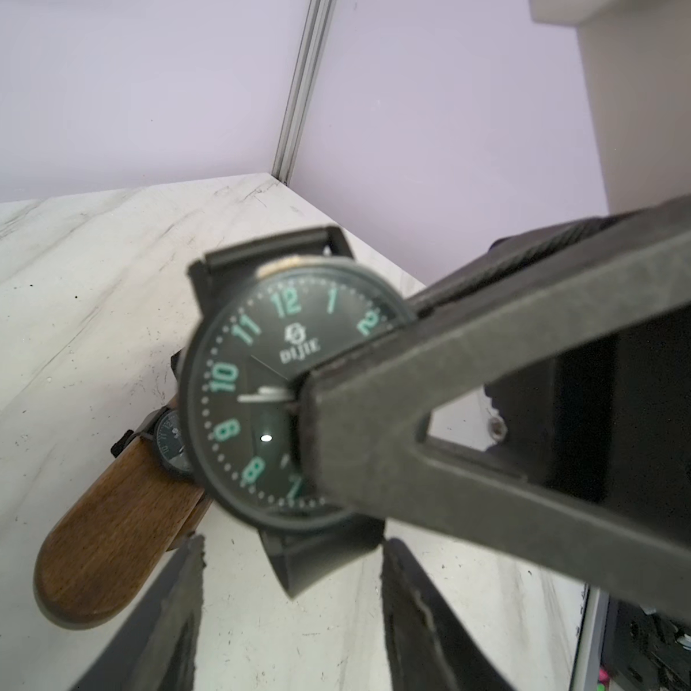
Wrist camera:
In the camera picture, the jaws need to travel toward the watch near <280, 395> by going up.
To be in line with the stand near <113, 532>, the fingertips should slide 9 centimetres left.
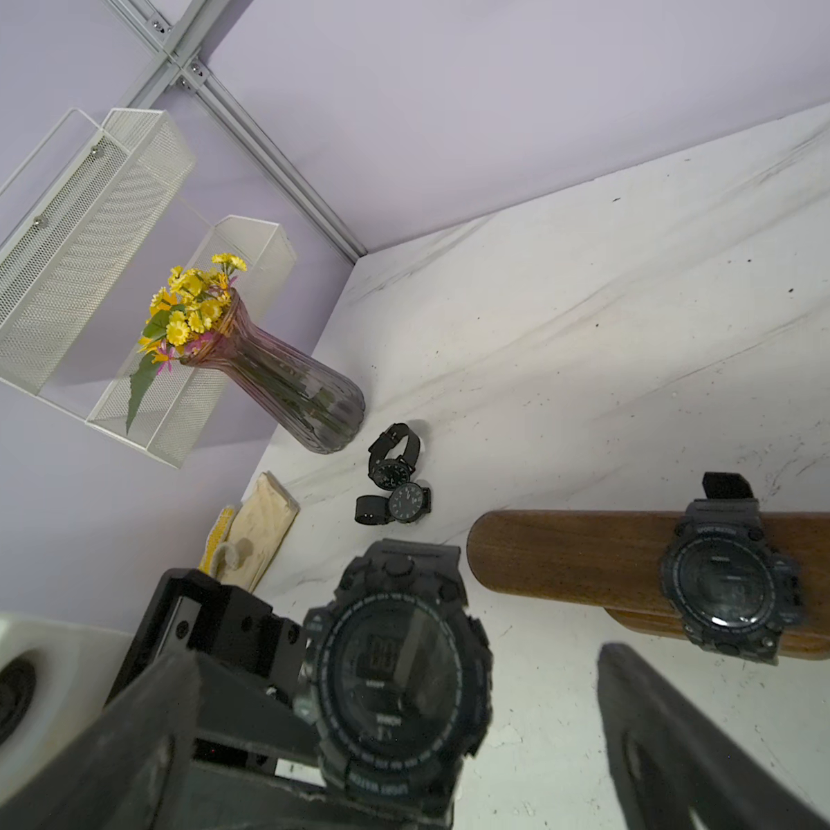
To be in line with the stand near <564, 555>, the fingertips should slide 10 centimetres right.
